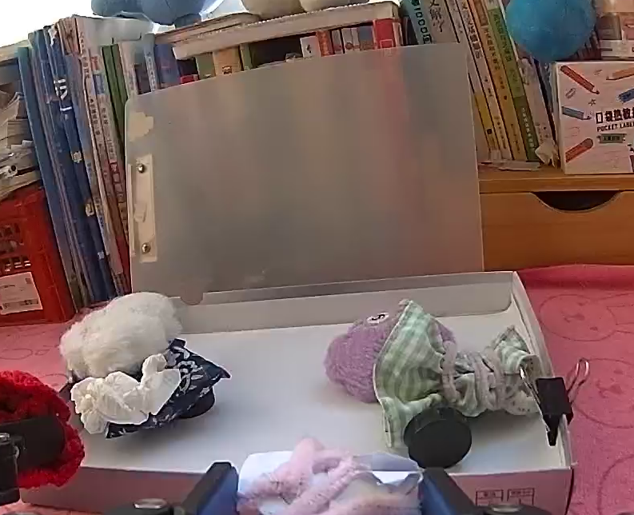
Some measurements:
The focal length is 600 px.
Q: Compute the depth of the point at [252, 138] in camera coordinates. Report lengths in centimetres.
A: Estimated at 51.1 centimeters.
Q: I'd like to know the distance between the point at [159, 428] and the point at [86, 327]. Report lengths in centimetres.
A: About 8.1 centimeters apart.
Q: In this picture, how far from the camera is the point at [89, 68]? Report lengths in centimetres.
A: The depth is 51.9 centimeters.
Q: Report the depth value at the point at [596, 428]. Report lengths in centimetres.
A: It's 29.5 centimeters away.
